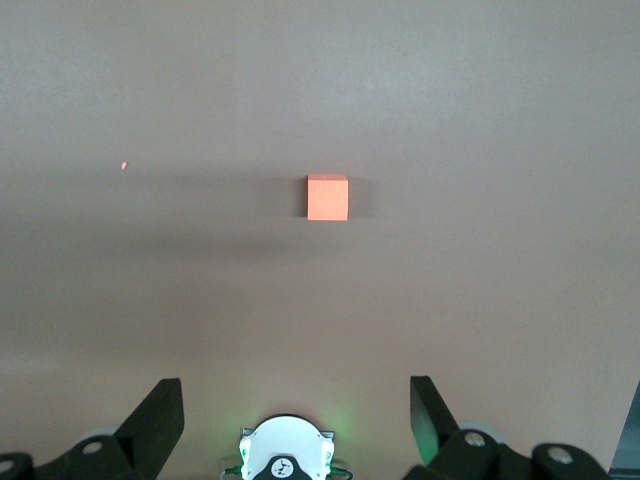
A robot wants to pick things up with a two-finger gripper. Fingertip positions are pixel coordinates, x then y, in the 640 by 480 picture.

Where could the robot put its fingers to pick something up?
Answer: [[302, 196], [353, 196]]

